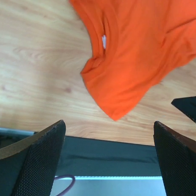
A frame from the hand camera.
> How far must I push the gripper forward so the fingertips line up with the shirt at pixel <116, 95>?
21.1 centimeters.
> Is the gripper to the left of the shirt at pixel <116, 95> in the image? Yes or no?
Yes.
